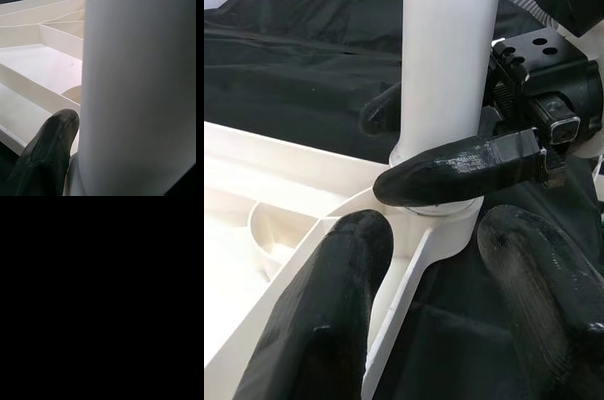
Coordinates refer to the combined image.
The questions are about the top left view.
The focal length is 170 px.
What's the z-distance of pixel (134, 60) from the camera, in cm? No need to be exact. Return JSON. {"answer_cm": 5}
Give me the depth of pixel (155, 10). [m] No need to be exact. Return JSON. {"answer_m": 0.04}
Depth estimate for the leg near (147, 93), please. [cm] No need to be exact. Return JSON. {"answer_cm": 5}
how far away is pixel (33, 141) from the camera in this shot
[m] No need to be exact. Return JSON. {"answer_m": 0.06}
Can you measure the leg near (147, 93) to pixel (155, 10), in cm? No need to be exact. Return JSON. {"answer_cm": 2}
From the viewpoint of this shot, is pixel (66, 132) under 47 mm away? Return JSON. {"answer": false}
